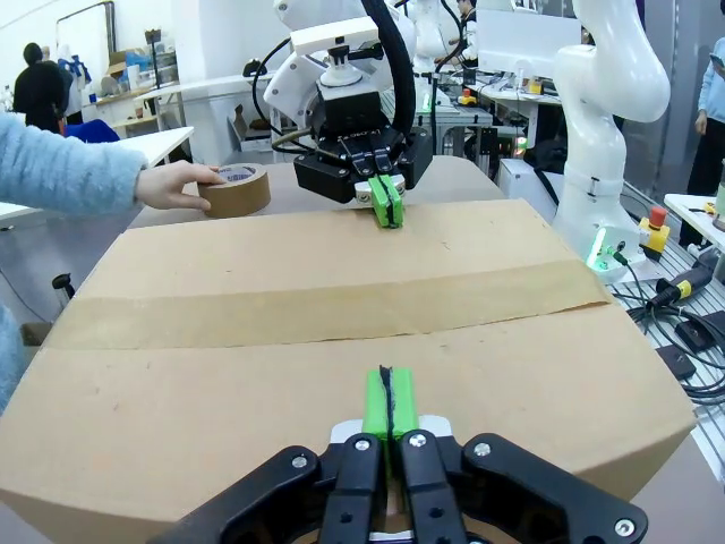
How far away does the lid at (341, 307) sit from the point where this was shot?
A) 21.1 centimetres B) 34.6 centimetres
Answer: A
Length of the straight line joining the brown tape roll at (238, 188) and the lid at (341, 307)?
A) 26.3 centimetres B) 10.1 centimetres C) 16.3 centimetres D) 42.4 centimetres
Answer: D
Pick the nearer of the spot at (539, 94) and the brown tape roll at (238, 188).
A) the spot at (539, 94) B) the brown tape roll at (238, 188)
Answer: B
Taking 40 centimetres as the threshold, is the spot at (84, 388) beyond it from the camera?
A) No B) Yes
Answer: A
How far is the spot at (182, 388) from where the picture was taken?
A) 35.7 centimetres B) 16.6 centimetres
Answer: B
Estimate the distance that separates the spot at (539, 94) and the spot at (182, 388).
A) 125.0 centimetres B) 485.2 centimetres C) 63.5 centimetres D) 246.3 centimetres
Answer: D
